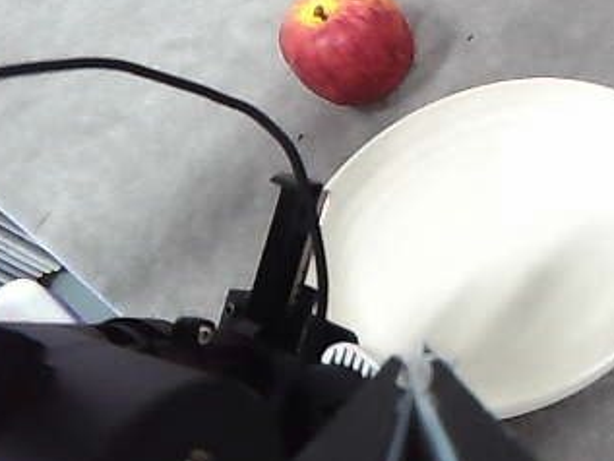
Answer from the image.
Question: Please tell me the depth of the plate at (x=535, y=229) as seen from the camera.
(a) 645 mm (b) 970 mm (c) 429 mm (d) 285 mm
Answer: (c)

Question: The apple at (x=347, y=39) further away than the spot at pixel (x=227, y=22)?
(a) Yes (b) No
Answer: (b)

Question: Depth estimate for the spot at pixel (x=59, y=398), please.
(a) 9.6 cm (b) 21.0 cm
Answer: (b)

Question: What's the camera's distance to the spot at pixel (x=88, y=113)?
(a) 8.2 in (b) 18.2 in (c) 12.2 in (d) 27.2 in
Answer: (d)

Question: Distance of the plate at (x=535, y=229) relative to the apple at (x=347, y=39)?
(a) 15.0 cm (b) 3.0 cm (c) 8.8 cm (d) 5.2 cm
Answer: (a)

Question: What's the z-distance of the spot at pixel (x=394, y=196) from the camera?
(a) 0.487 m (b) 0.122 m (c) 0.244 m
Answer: (a)

